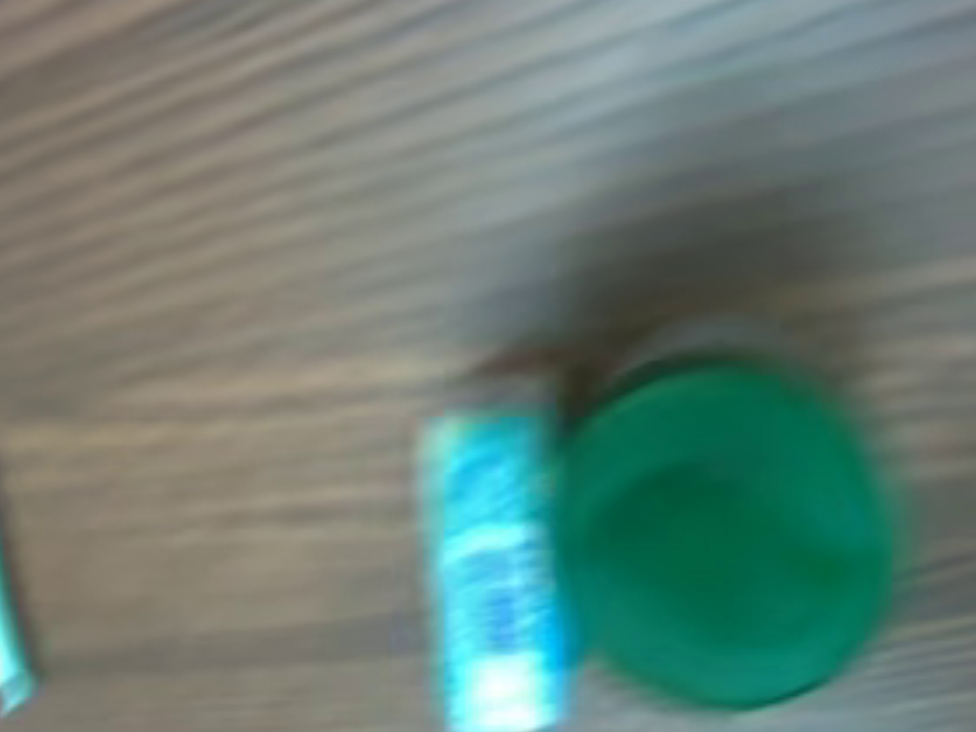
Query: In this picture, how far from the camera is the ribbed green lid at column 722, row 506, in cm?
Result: 20.4 cm or so.
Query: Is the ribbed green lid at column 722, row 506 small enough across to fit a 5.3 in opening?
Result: yes
